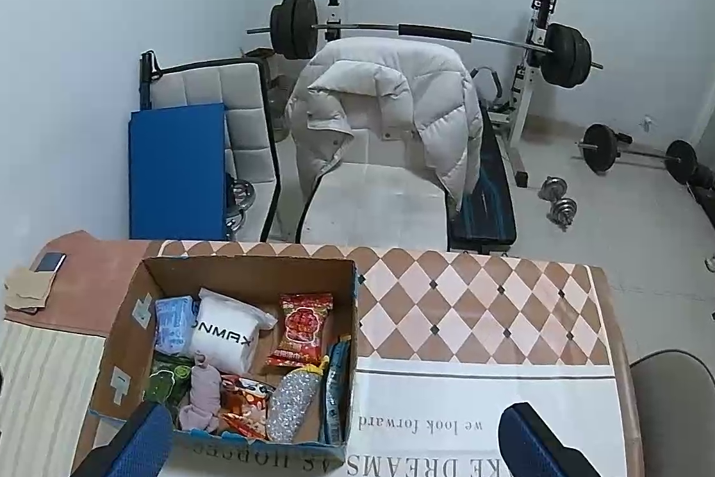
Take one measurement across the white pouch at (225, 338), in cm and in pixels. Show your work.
Real size ~ 10.5 cm
Endpoints: (215, 367), (240, 301)
Apparent size = sqrt((240 - 215)**2 + (367 - 301)**2) = 71 px
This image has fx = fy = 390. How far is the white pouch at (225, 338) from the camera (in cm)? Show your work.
Distance = focal length * real size / apparent size = 390 * 10.5 / 71 = 57.7 cm
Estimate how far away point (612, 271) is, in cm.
149.2
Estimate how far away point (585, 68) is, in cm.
131.5
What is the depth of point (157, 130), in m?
1.018
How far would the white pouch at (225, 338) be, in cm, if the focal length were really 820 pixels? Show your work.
Distance = focal length * real size / apparent size = 820 * 10.5 / 71 = 121.3 cm
